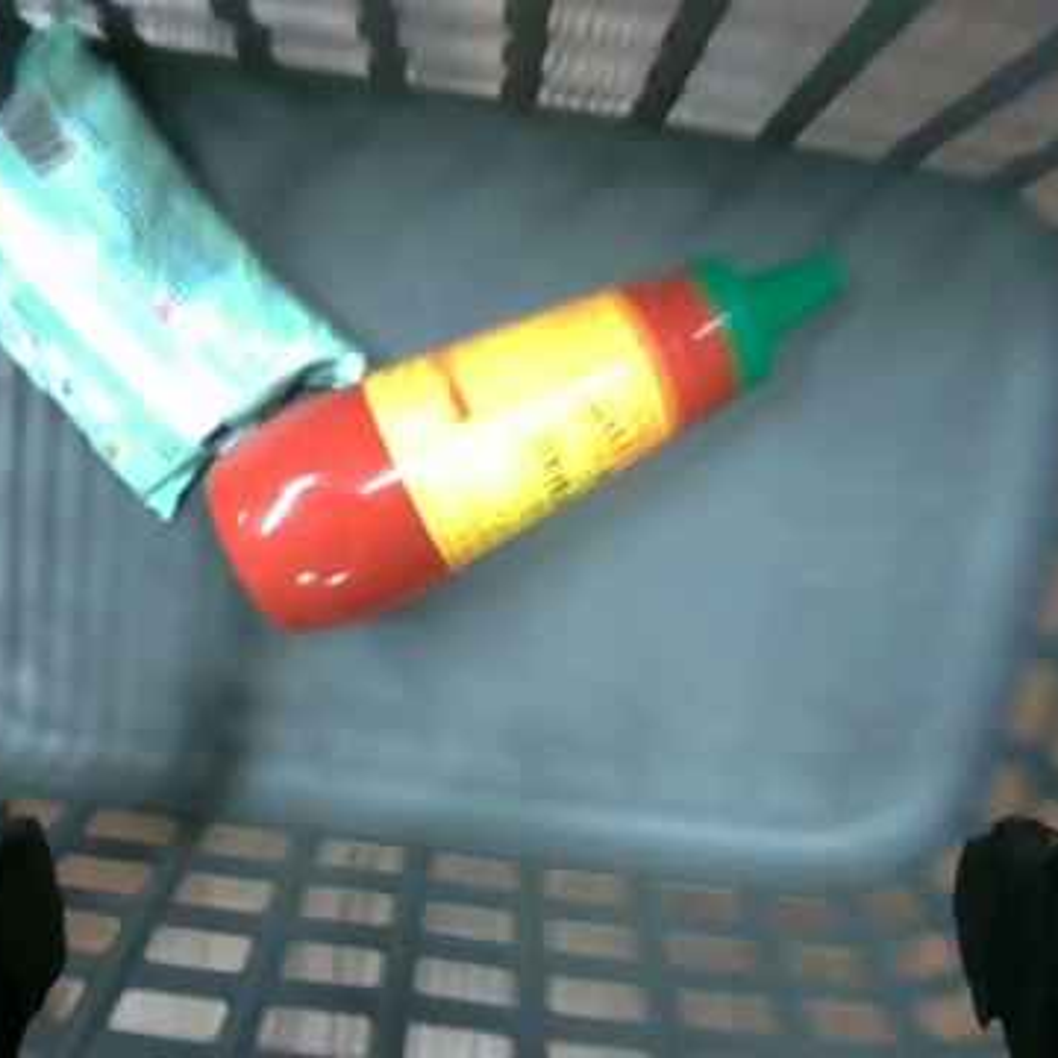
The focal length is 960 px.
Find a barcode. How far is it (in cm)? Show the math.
Position in the image: (33, 121)
Edges: (17, 103), (60, 160)
Size in the image = sqrt((60 - 17)^2 + (160 - 103)^2) = 71 px
Real size ≈ 1.8 cm
Depth = focal length * real size / size in the image = 960 * 1.8 / 71 = 24.3 cm
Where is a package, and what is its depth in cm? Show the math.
Position in the image: (54, 216)
Edges: (12, 357), (198, 195)
Size in the image = sqrt((198 - 12)^2 + (357 - 195)^2) = 247 px
Real size ≈ 7.0 cm
Depth = focal length * real size / size in the image = 960 * 7.0 / 247 = 27.2 cm
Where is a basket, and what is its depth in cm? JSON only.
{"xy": [1044, 556], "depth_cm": 29.4}
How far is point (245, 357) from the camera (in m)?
0.261
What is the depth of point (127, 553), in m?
0.299
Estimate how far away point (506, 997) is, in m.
0.251
